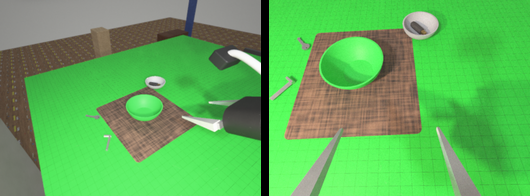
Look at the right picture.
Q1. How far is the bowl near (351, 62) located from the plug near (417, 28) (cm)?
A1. Approx. 17.3 cm.

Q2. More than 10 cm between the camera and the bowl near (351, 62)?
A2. Yep.

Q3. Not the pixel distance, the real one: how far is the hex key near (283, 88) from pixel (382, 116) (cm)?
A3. Approx. 21.2 cm.

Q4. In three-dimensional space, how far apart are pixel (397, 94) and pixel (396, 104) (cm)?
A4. Approx. 2.1 cm.

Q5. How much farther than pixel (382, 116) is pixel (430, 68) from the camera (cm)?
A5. Approx. 3.8 cm.

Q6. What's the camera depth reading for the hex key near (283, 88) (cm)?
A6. Approx. 24.3 cm.

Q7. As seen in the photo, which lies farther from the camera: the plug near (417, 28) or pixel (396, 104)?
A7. The plug near (417, 28).

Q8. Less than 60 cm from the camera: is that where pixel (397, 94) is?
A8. Yep.

